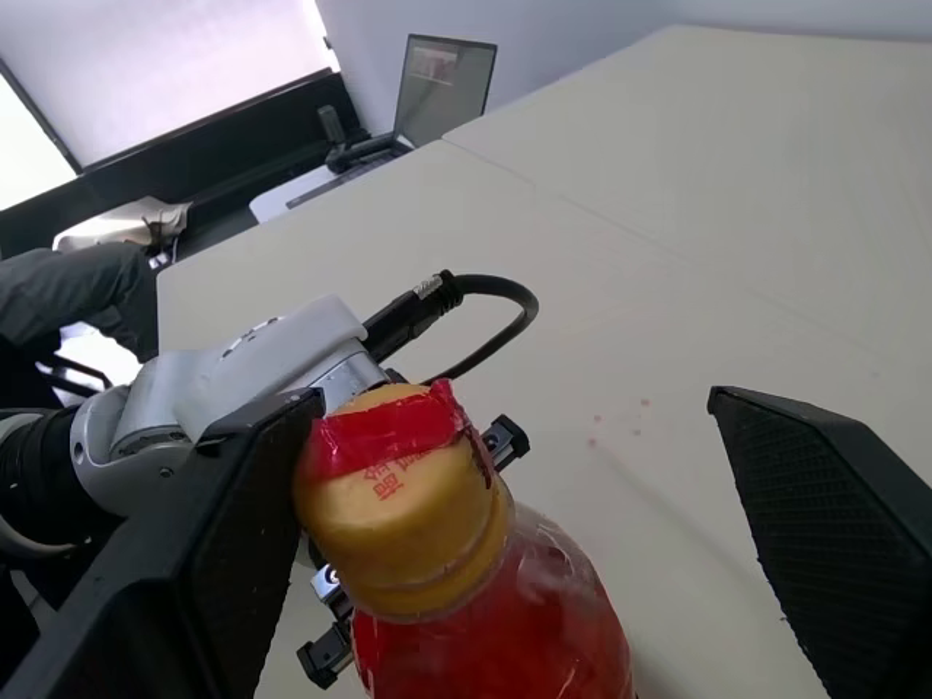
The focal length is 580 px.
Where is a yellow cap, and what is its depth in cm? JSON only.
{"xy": [412, 530], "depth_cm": 7.9}
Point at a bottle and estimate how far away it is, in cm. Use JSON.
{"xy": [481, 603], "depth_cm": 9.4}
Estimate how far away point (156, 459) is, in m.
0.222
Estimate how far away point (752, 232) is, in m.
0.410
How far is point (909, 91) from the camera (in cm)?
49.1
